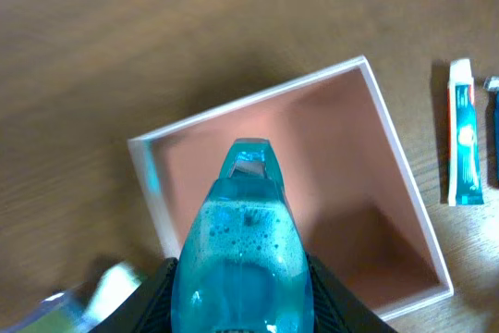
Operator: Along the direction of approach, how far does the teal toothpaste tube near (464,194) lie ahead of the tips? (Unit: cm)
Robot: 19.2 centimetres
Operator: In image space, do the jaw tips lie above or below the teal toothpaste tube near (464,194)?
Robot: below
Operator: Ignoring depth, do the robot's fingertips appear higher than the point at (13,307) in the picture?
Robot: yes
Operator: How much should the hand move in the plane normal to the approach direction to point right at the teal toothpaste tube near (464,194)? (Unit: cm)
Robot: right by 22.4 centimetres, down by 8.8 centimetres
